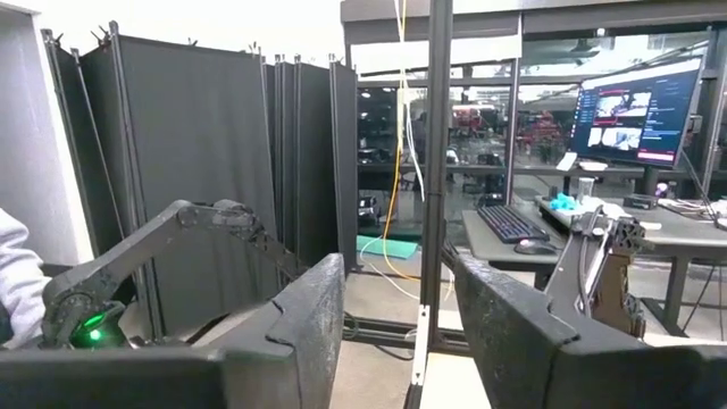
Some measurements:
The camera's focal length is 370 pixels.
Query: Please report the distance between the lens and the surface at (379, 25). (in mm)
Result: Close to 3421 mm.
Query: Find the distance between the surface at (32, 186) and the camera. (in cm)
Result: 310 cm, roughly.
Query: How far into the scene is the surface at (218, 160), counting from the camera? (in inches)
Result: Close to 88 in.
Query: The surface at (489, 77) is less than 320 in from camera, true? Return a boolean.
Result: true
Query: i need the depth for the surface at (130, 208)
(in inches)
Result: 77 in.
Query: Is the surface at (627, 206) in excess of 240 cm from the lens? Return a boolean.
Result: false
